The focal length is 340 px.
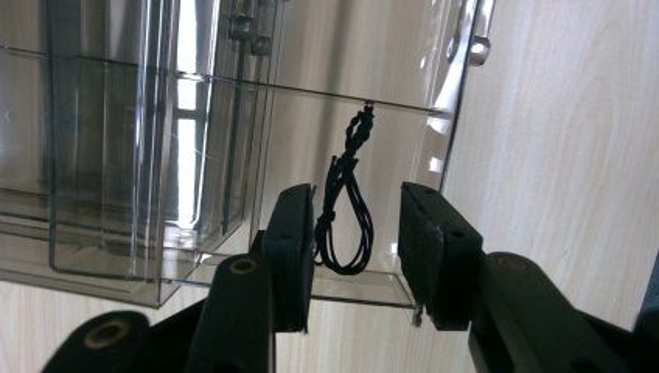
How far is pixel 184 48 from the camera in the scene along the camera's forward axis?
19.9cm

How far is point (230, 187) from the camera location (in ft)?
0.705

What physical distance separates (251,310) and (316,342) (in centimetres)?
19.8

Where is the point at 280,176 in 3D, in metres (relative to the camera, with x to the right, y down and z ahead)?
(-0.031, -0.007, 0.213)

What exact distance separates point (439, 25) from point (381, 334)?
0.662 ft

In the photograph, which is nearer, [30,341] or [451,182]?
[451,182]

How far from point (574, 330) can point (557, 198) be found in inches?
7.59

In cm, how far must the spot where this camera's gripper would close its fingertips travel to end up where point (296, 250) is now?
4.6

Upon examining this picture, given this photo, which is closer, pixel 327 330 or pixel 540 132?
pixel 540 132

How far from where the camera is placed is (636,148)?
0.206m

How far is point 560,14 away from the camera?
0.631ft

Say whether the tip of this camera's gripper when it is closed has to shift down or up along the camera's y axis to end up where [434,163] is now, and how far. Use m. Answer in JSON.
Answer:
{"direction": "up", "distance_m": 0.022}

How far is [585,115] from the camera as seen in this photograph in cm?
20.3

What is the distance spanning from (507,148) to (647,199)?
0.097 metres

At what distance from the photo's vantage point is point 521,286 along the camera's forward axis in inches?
2.44

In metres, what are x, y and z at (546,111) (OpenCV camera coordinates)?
(0.131, -0.046, 0.203)

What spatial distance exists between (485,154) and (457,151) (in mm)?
18

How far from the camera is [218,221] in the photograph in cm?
21.9

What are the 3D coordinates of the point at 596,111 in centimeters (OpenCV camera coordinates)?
(16.1, -4.6, 20.2)

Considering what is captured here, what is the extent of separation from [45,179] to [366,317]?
22.6 cm

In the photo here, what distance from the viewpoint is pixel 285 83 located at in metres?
0.202

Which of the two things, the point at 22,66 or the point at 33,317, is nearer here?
the point at 22,66

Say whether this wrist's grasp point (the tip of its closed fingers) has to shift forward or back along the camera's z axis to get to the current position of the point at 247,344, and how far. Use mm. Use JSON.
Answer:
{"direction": "back", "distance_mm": 63}

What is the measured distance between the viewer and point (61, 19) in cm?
19.4

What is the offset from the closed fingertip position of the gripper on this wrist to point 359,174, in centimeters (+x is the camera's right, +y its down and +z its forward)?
(0.9, -1.5, 9.9)
